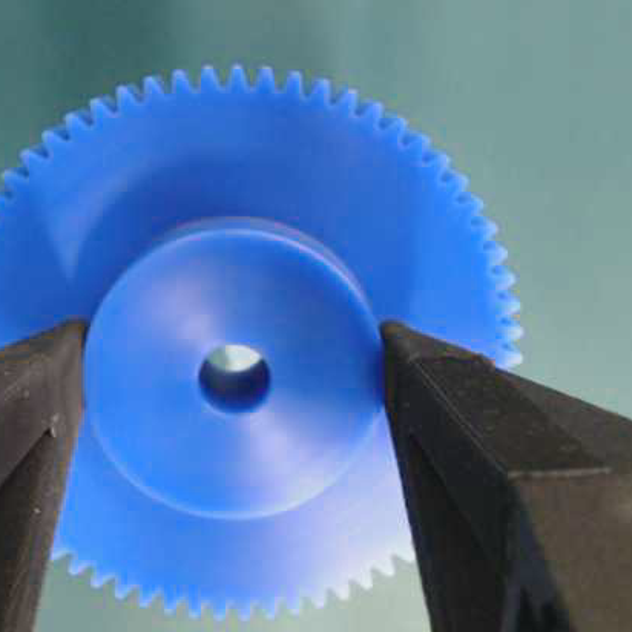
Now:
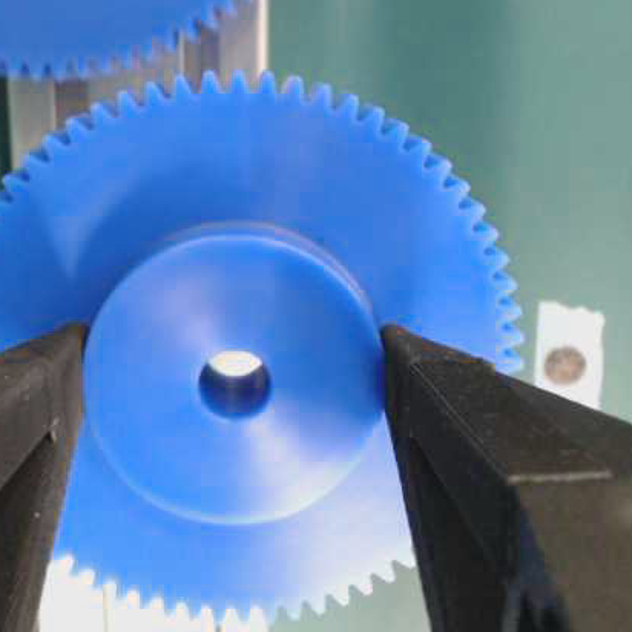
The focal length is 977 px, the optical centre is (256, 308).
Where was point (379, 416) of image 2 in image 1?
moved
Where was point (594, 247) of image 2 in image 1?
hidden
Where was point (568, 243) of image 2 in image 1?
hidden
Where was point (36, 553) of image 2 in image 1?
on the gripper
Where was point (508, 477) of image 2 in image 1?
on the gripper
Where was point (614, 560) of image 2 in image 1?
on the gripper
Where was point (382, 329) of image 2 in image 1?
moved
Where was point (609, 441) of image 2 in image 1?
on the gripper
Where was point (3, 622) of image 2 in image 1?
on the gripper
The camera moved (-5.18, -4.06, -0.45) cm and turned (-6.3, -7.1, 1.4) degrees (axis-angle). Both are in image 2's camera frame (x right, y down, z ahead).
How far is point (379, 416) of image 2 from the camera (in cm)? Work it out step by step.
Match in image 1: it moved, so can't triangulate
Depth by eye ≈ 15.3 cm
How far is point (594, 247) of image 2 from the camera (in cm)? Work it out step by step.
Match in image 1: hidden, so can't triangulate
Depth by eye ≈ 23.3 cm
